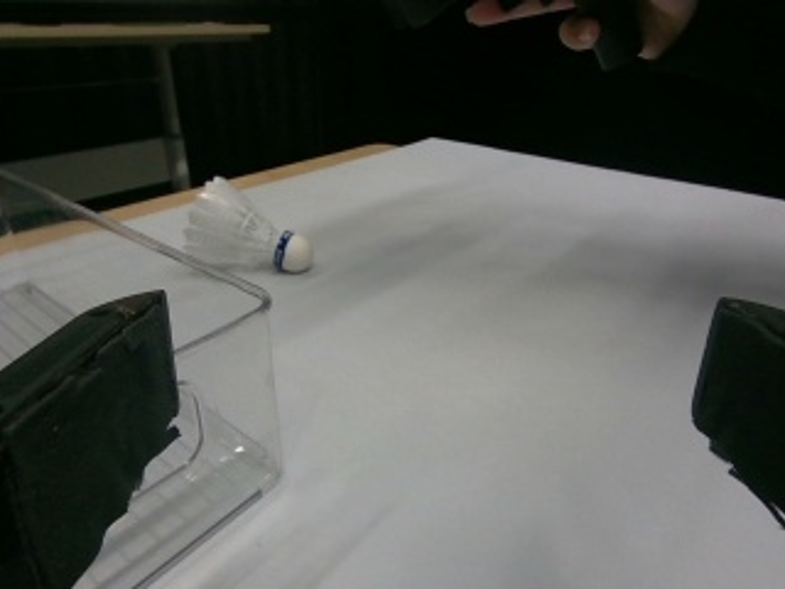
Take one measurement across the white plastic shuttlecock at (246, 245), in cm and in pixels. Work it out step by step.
Real size ~ 7.0 cm
Edges: (193, 206), (282, 271)
Size in the image = sqrt((282 - 193)**2 + (271 - 206)**2) = 110 px
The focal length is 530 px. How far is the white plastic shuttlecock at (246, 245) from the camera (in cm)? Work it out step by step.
Distance = focal length * real size / size in the image = 530 * 7.0 / 110 = 33.7 cm
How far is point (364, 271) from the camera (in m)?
0.366
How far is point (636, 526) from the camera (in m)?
0.186
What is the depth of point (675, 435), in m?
0.228
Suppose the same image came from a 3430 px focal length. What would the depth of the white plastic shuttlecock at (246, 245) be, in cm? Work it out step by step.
Distance = focal length * real size / size in the image = 3430 * 7.0 / 110 = 218.3 cm
